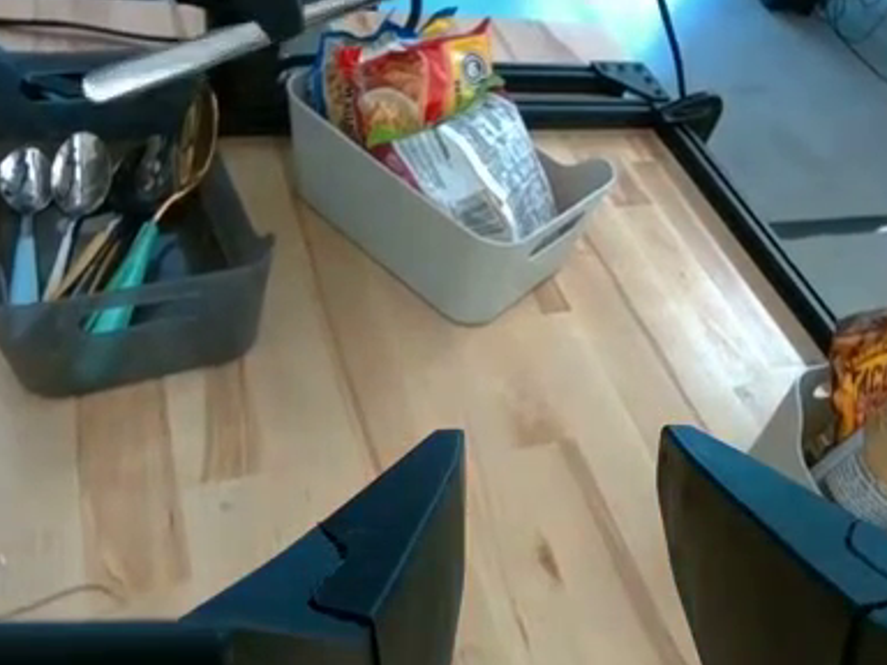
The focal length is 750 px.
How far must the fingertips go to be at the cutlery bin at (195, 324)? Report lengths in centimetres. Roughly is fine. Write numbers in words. Thirty-two centimetres
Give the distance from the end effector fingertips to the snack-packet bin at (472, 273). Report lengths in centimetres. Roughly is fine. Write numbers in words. Thirty-five centimetres
